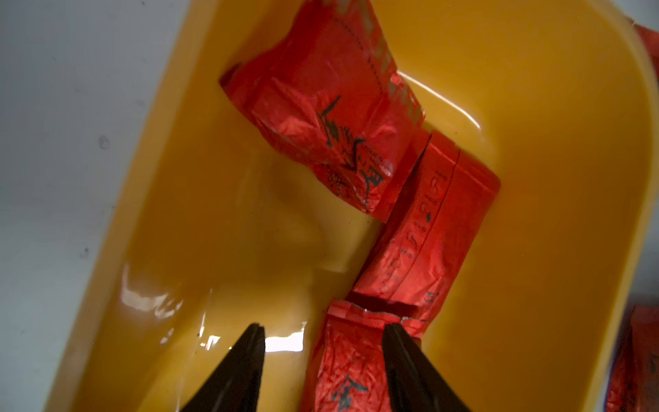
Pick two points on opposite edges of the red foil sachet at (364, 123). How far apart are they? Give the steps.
Actual size: about 7.8 cm
Edges: (287, 36), (409, 174)
Apparent size = sqrt((409 - 287)^2 + (174 - 36)^2) = 184 px
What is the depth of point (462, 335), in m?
0.12
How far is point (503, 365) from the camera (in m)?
0.10
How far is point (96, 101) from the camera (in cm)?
10.4
